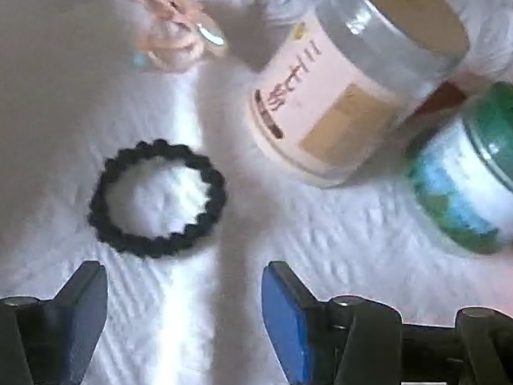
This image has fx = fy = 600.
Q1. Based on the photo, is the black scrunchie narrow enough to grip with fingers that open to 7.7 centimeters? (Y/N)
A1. Y.

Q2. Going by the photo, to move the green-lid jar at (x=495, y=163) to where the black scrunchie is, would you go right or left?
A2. Left.

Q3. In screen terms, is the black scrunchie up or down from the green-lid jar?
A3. Down.

